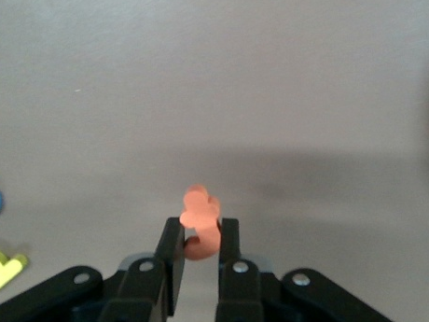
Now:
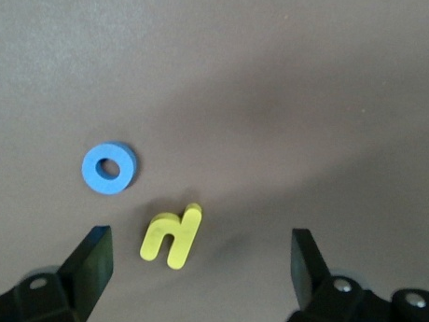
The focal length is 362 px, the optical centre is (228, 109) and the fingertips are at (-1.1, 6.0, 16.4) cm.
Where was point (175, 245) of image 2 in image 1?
out of view
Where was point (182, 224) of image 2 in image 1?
[4, 267]
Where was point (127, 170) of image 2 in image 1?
out of view
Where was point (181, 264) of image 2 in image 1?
out of view
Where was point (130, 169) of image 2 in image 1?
out of view
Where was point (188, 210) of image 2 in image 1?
[14, 259]
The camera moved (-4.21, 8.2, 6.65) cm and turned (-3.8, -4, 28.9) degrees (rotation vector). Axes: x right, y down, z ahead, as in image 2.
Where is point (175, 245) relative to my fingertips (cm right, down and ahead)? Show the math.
In image 1: out of view, so can't triangulate
Depth ~ 17.8 cm
Right of the camera = (x - centre x) * depth / focal length = (175 - 228) * 17.8 / 362 = -2.6 cm
Down from the camera = (y - centre y) * depth / focal length = (245 - 109) * 17.8 / 362 = 6.7 cm
From the fingertips = (right, down, depth) - fingertips = (-2.6, 6.7, 17.8) - (-1.1, 6.0, 16.4) = (-1.5, 0.7, 1.4) cm
Would closing now pinch that exact spot? maybe
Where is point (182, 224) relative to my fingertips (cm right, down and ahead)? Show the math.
In image 1: (4, 267)
Lens distortion: small
Corrected for the turn = (4, 267) rotated by (3.8, 4, -28.9) degrees = (134, 312)
Shift in y = 312 - 224 = 88 px
Pixels from centre = 312 - 109 = 203 px
Depth = (focal length * move down - pixels from centre * move ahead) / shift = (362 * 8.2 - 203 * 6.65) / 88 = (2968.4 - 1349.95) / 88 = 1618.45 / 88 = 18.4 cm
Right of the camera = (x - centre x) * depth / focal length = (182 - 228) * 18.4 / 362 = -2.3 cm
Down from the camera = (y - centre y) * depth / focal length = (224 - 109) * 18.4 / 362 = 5.8 cm
From the fingertips = (right, down, depth) - fingertips = (-2.3, 5.8, 18.4) - (-1.1, 6.0, 16.4) = (-1.2, -0.2, 2.0) cm
Would closing now pinch that exact spot? no
